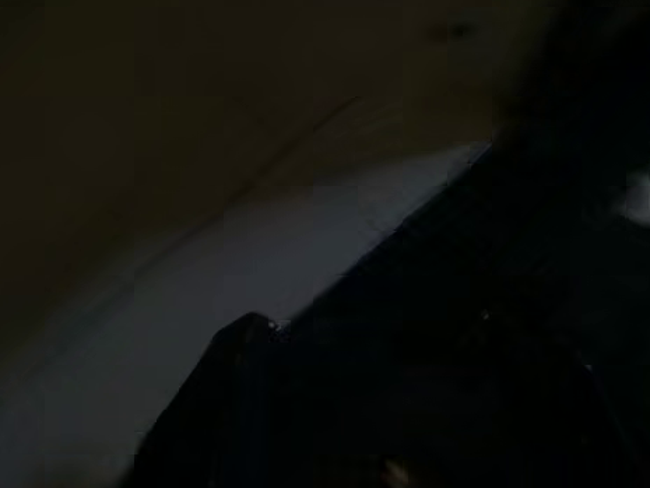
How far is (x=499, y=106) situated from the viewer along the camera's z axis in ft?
2.666

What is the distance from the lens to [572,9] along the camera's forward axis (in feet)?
2.652

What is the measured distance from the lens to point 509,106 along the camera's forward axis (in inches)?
32.01

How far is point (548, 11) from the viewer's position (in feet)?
2.790
